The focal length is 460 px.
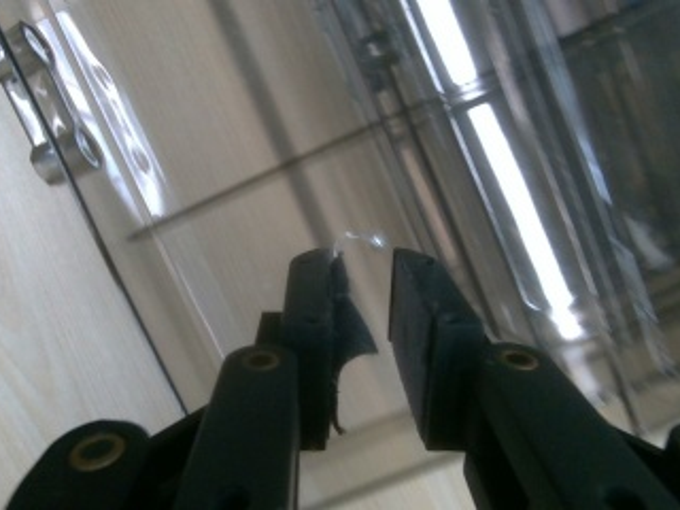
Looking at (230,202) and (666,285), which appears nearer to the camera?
(230,202)

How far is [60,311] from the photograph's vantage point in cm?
18.6

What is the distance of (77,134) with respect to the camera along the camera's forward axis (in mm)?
179

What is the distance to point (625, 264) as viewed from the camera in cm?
20.5

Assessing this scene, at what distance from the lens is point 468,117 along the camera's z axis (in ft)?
0.631

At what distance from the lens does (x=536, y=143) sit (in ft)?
0.643

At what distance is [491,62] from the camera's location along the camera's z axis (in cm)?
19.0

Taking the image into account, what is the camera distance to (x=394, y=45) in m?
0.185

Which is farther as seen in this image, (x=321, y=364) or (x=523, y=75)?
(x=523, y=75)

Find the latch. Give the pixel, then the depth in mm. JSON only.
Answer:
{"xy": [54, 113], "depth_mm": 178}

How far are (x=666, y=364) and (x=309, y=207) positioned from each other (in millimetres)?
172

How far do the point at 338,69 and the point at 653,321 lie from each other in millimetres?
174

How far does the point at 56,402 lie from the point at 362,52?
19.4cm

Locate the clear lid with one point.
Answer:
(315, 160)

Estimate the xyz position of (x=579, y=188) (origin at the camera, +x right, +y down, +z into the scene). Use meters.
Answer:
(0.101, -0.028, 0.200)

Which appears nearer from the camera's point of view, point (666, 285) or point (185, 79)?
point (185, 79)

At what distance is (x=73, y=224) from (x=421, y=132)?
147 millimetres

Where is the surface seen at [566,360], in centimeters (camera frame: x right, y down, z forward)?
(9.9, 4.6, 20.7)

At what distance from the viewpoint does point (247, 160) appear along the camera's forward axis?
0.185m
